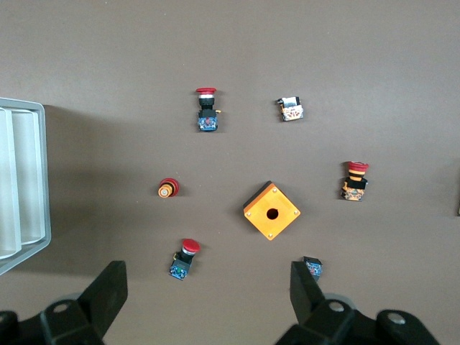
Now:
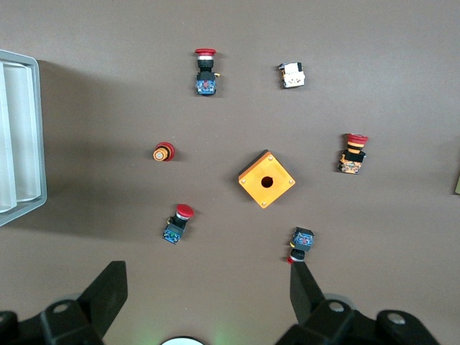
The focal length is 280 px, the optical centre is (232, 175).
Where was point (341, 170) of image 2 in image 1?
[345, 198]
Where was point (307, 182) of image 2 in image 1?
[312, 212]
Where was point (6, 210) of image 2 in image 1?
[10, 255]
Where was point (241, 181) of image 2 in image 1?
[246, 214]
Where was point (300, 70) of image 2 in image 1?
[298, 103]
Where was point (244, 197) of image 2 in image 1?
[250, 229]
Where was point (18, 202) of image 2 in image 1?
[22, 245]
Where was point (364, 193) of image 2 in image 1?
[368, 219]
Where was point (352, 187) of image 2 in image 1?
[356, 214]
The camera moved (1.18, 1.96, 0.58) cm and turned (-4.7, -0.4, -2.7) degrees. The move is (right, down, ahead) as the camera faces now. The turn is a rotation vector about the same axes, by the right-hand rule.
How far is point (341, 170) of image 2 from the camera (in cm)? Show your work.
In image 1: (345, 198)
Lens distortion: small
With the camera's turn undone = (345, 198) rotated by (4.7, 0.4, 2.7) degrees = (346, 180)
Shift in y = 180 - 170 = 10 px
Pixels from centre = 180 - 175 = 5 px
Depth = (focal length · move down - pixels from centre · move ahead) / shift = (280 · 1.96 - 5 · 0.58) / 10 = (548.8 - 2.9) / 10 = 545.9 / 10 = 54.6 cm
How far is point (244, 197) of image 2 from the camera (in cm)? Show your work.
In image 1: (250, 229)
Lens distortion: small
With the camera's turn undone = (250, 229) rotated by (4.7, 0.4, 2.7) degrees = (250, 206)
Shift in y = 206 - 197 = 9 px, too small to triangulate
Estimated depth ≈ 57.9 cm
